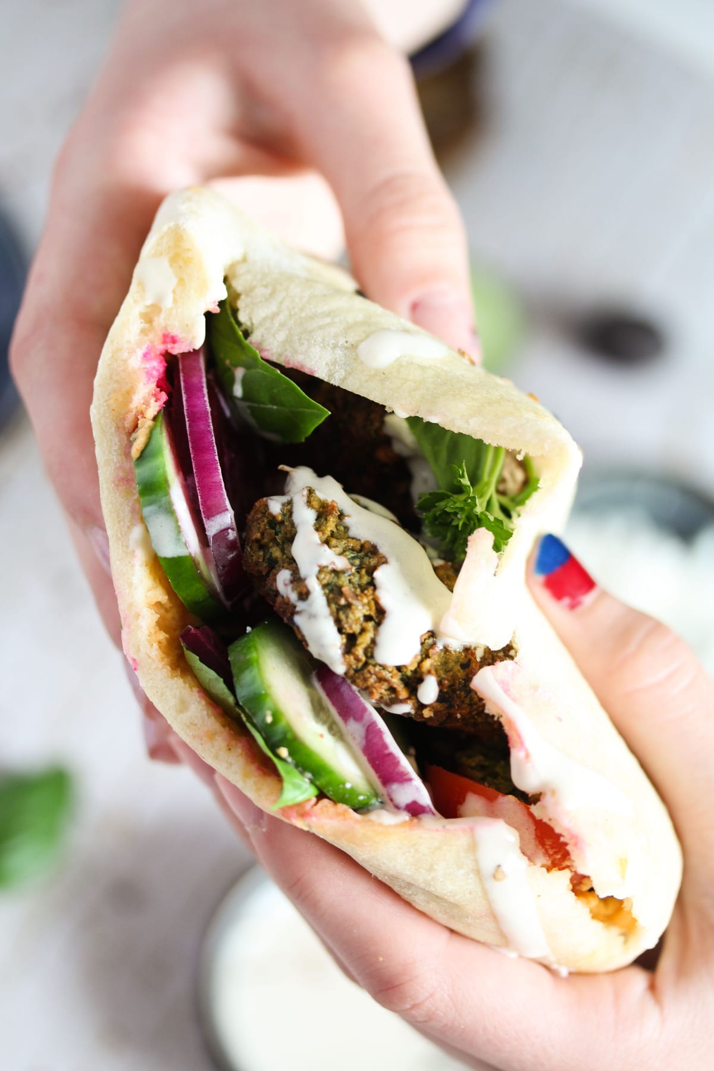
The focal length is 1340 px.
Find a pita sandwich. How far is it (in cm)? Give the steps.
Pixel: (520, 697)
Edge pixels: (156, 215), (601, 965)
Size in the image = sqrt((601 - 156)**2 + (965 - 215)**2) = 872 px
Real size ~ 15.3 cm
Depth = focal length * real size / size in the image = 1340 * 15.3 / 872 = 23.5 cm
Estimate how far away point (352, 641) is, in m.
0.23
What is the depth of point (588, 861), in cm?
23.3
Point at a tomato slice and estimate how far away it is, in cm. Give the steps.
Pixel: (498, 807)
Edge pixels: (426, 773), (572, 863)
Size in the image = sqrt((572 - 426)**2 + (863 - 773)**2) = 172 px
Real size ~ 3.0 cm
Depth = focal length * real size / size in the image = 1340 * 3.0 / 172 = 23.4 cm
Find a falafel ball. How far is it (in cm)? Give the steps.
Pixel: (367, 619)
Edge pixels: (251, 512), (500, 744)
Size in the image = sqrt((500 - 251)**2 + (744 - 512)**2) = 340 px
Real size ~ 5.9 cm
Depth = focal length * real size / size in the image = 1340 * 5.9 / 340 = 23.3 cm
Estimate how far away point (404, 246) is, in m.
0.29
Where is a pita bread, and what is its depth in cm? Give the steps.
Pixel: (542, 666)
Edge pixels: (156, 216), (617, 966)
Size in the image = sqrt((617 - 156)**2 + (966 - 216)**2) = 880 px
Real size ~ 15.5 cm
Depth = focal length * real size / size in the image = 1340 * 15.5 / 880 = 23.6 cm
